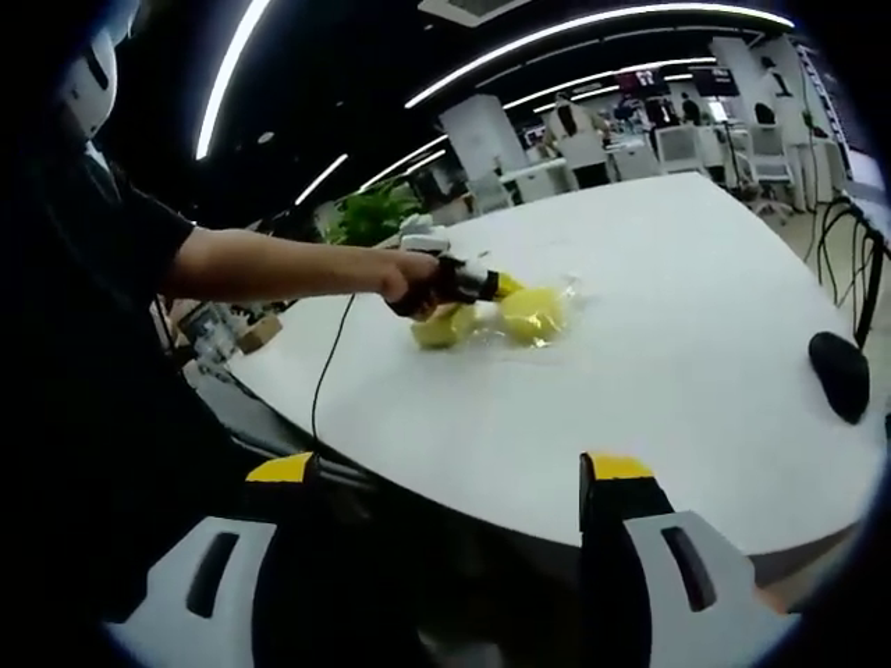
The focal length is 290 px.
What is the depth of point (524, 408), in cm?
27.0
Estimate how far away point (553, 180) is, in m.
2.77
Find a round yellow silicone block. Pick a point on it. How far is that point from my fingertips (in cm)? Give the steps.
Where the fingertips would meet: at (472, 449), depth ≈ 12.8 cm
Round yellow silicone block: at (533, 316), depth ≈ 33.6 cm
Forward = object depth - fingertip depth = 33.6 - 12.8 = 20.8 cm
Right of the fingertips ≈ 8.9 cm
Down from the fingertips ≈ -7.1 cm
Distance = sqrt(forward^2 + right^2 + down^2) = sqrt(20.8^2 + 8.9^2 + (-7.1)^2) = 23.7 cm
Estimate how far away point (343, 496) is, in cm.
25.4
